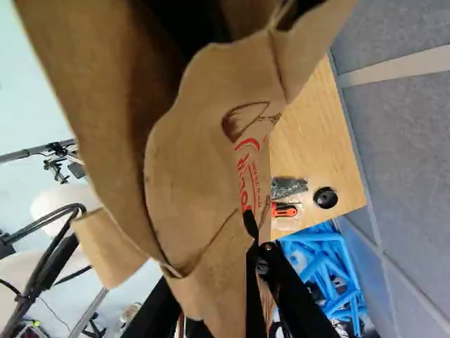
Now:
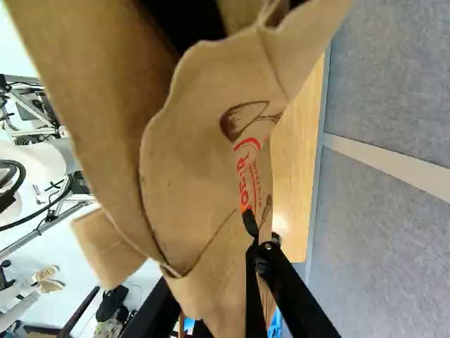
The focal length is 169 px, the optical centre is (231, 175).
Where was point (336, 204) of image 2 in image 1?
[378, 132]
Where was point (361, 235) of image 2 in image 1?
[414, 144]
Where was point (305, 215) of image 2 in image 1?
[350, 159]
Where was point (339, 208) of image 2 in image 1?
[382, 133]
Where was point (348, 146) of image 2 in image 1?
[368, 73]
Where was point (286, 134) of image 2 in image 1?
[305, 91]
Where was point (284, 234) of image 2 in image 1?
[337, 184]
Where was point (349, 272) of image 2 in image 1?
[416, 186]
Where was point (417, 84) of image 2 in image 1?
out of view
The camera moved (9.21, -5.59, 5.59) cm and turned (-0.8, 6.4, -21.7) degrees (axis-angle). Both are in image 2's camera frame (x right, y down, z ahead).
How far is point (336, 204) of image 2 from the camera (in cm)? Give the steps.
Same point in image 1: (378, 132)
Lens distortion: small
Without the rotation = (378, 132) rotated by (0.8, -6.4, 21.7) degrees = (353, 183)
Disparity in y = 183 - 204 = -21 px
Pixels from centre = 183 - 175 = 8 px
Depth = (focal length · move down - pixels from centre · move ahead) / disparity = (169 · (-5.59) - 8 · 5.59) / (-21) = (-944.71 - 44.72) / (-21) = -989.43 / (-21) = 47.1 cm
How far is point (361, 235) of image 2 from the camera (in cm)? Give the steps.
Same point in image 1: (414, 144)
Lens distortion: too large to triangulate
Depth by eye ≈ 37.3 cm
